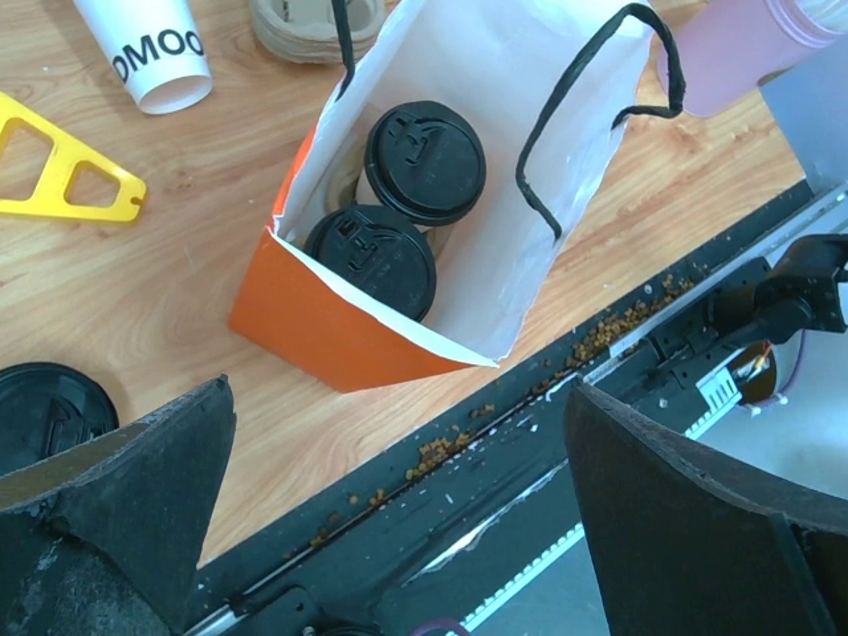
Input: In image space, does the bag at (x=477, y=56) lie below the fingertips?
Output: No.
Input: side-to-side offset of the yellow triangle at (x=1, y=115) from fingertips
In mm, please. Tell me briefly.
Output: Maybe 292 mm to the left.
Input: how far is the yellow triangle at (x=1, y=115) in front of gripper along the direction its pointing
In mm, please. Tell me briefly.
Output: 295 mm.
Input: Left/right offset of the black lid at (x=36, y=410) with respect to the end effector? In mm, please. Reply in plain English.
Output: Roughly 234 mm to the left for the black lid at (x=36, y=410).
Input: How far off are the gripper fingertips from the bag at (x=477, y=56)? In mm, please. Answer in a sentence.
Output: The bag at (x=477, y=56) is 296 mm away.
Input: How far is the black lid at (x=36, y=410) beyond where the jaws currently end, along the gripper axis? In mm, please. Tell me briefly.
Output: About 104 mm, forward only.
